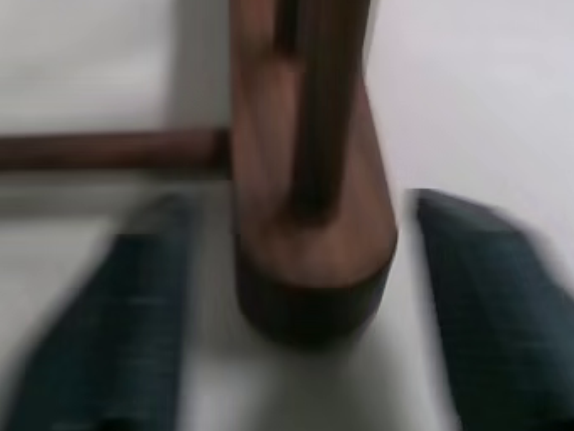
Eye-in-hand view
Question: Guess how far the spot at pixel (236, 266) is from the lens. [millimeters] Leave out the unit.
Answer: 110

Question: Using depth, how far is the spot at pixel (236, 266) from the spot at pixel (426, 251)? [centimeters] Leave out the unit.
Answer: 3.0

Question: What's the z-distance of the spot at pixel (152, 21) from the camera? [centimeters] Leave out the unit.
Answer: 15.4

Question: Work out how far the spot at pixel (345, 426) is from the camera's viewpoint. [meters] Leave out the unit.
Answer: 0.100

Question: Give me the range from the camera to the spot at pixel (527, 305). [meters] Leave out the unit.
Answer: 0.078

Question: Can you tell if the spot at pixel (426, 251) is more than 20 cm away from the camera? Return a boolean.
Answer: false

